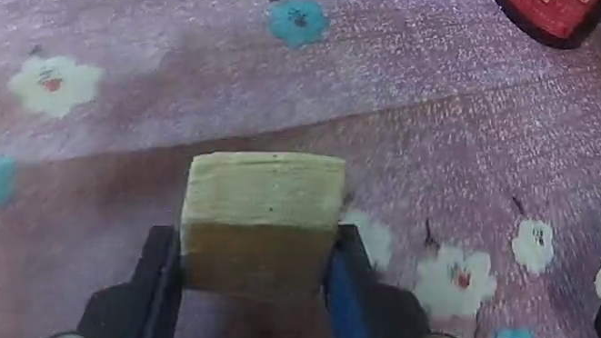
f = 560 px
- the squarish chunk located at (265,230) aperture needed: 3 centimeters
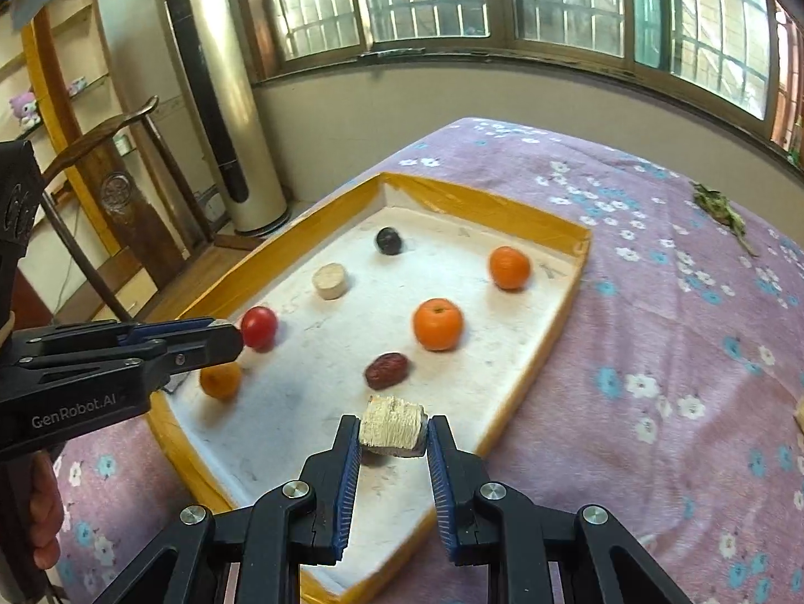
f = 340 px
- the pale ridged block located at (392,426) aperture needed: 2 centimeters
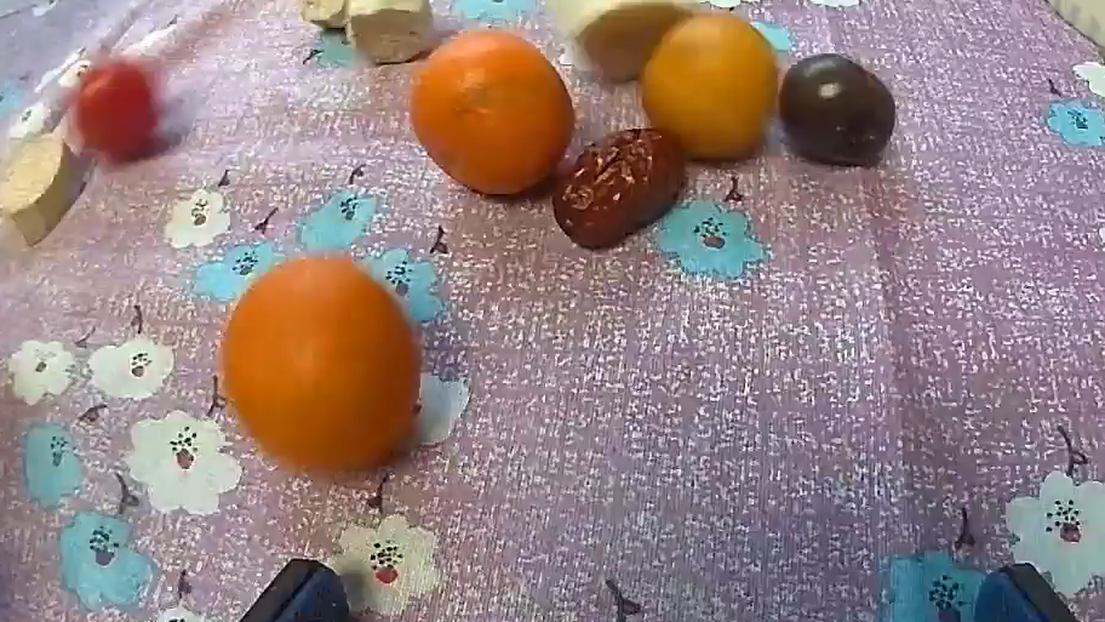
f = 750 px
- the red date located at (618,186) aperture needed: 2 centimeters
